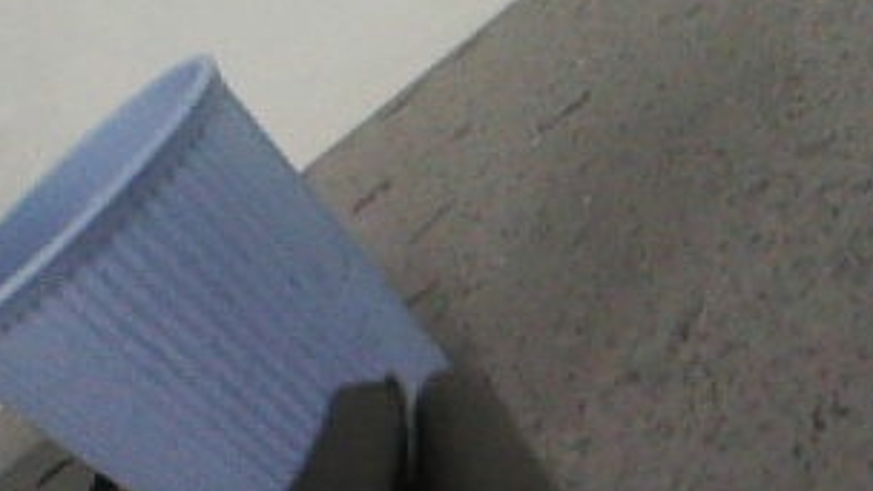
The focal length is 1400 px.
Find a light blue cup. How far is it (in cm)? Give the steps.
Location: (173, 308)
Edge pixels: (58, 441), (317, 201)
Span in pixels = sqrt((317 - 58)^2 + (441 - 201)^2) = 353 px
Actual span ≈ 6.8 cm
Distance = focal length * actual span / span in pixels = 1400 * 6.8 / 353 = 27.0 cm
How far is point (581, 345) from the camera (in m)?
0.319
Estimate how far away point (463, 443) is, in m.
0.099
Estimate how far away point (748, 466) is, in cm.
24.6
